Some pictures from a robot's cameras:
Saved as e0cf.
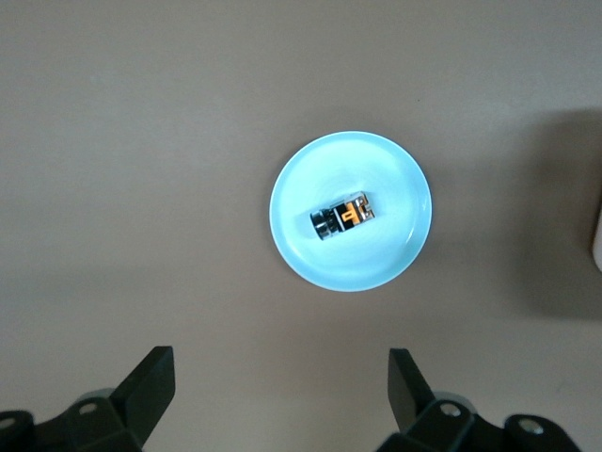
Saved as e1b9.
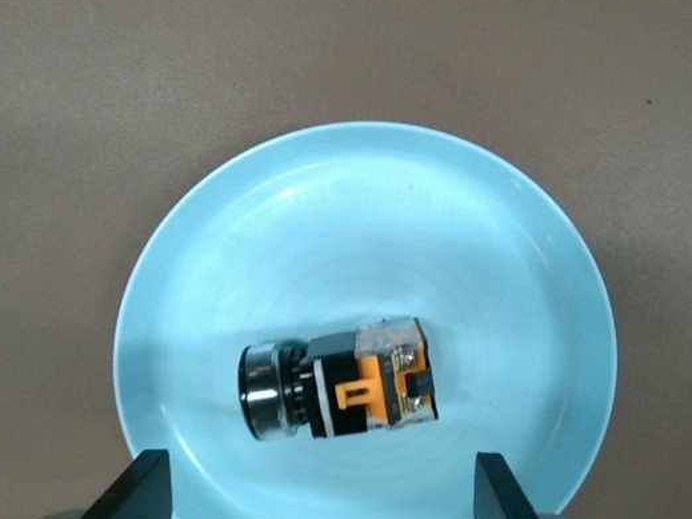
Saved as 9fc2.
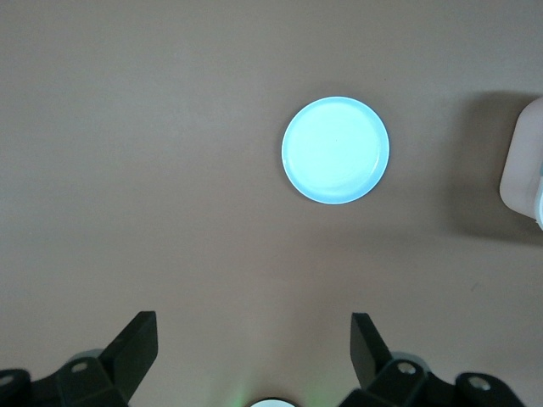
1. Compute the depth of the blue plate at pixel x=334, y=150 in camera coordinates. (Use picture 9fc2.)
about 23.1 inches
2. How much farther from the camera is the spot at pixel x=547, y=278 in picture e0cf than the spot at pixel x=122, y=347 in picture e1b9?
10.5 inches
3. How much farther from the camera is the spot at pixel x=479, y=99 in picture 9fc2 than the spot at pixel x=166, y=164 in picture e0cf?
5.2 inches
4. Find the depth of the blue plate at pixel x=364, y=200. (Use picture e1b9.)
about 7.7 inches
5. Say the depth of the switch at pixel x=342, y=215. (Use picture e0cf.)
about 15.8 inches
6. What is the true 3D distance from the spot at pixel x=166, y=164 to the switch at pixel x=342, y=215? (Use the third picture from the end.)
about 8.4 inches
